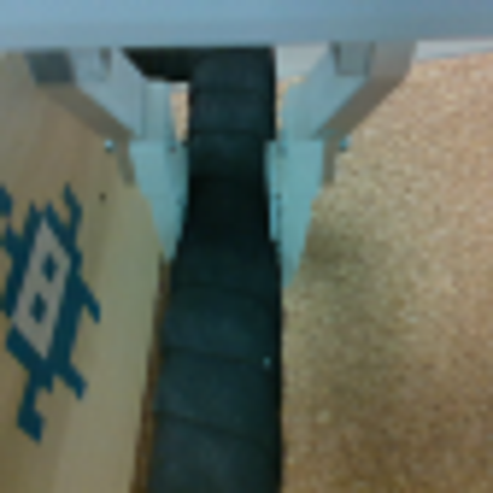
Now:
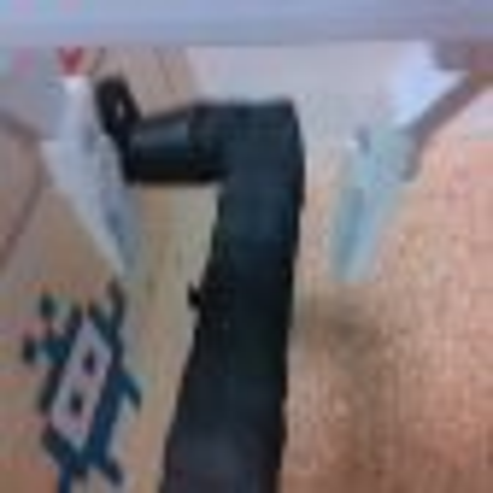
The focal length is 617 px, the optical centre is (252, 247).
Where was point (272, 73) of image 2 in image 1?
out of view
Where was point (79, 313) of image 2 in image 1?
moved
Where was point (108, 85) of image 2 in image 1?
out of view
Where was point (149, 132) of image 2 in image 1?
out of view
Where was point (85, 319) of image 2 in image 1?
moved
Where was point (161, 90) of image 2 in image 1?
out of view
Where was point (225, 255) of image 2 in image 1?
moved
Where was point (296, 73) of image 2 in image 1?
out of view
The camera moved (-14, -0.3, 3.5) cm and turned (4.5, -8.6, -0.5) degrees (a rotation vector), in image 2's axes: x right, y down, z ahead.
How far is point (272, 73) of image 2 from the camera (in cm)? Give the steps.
In image 1: out of view, so can't triangulate
Estimated depth ≈ 40.1 cm
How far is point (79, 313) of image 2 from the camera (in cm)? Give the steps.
In image 1: it moved, so can't triangulate
Estimated depth ≈ 22.2 cm
